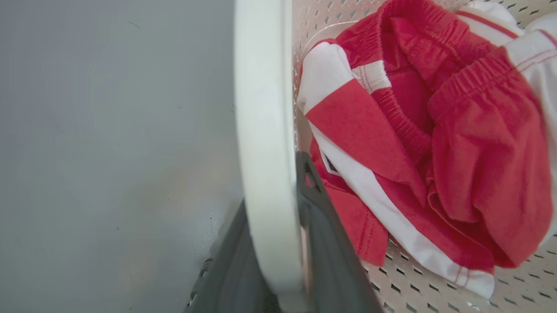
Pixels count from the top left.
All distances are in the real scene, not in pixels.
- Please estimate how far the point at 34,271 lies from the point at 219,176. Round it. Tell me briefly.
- Looks like 33 centimeters.
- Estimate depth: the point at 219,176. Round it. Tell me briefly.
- About 34 centimeters.
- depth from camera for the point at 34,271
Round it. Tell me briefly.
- Somewhere near 34 centimeters.
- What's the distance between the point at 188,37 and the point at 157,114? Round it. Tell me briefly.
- Straight line: 12 centimeters.
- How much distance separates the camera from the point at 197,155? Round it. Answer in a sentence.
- I'd say 34 centimeters.
